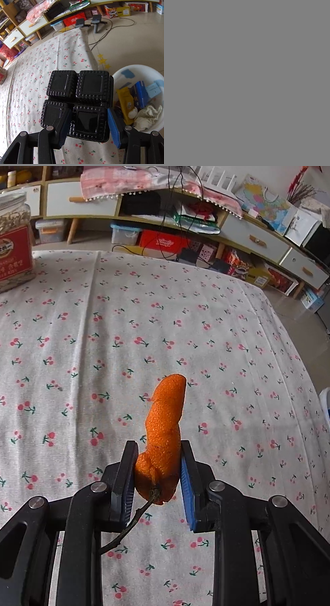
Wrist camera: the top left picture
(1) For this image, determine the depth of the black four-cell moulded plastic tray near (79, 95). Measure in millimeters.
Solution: I'd say 122 millimeters.
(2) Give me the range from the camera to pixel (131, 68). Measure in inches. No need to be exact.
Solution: The camera is 9 inches from pixel (131, 68).
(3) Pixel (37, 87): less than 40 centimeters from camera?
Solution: Yep.
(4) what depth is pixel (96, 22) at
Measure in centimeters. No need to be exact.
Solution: I'd estimate 74 centimeters.
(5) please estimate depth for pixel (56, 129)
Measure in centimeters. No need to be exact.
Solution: About 7 centimeters from the camera.
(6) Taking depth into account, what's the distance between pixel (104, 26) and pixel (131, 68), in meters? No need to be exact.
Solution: Looks like 0.83 meters.
